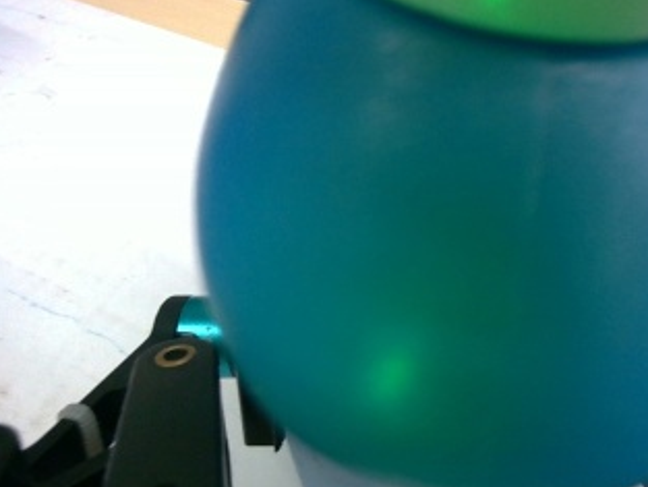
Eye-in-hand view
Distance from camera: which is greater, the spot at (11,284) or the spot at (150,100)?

The spot at (150,100).

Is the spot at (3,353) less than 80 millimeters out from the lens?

No.

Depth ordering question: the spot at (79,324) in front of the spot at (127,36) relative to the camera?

Yes.

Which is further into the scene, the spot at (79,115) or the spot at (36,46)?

The spot at (36,46).

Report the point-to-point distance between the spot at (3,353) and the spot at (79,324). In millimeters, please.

About 31 millimeters.

